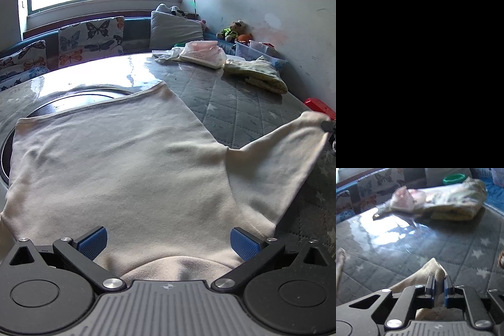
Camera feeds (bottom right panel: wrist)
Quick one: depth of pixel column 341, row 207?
Around 167.1 centimetres

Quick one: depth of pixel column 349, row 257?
Around 37.1 centimetres

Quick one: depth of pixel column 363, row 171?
Around 190.8 centimetres

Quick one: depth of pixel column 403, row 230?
Around 40.6 centimetres

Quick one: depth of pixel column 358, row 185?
Around 166.2 centimetres

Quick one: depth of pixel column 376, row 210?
Around 60.6 centimetres

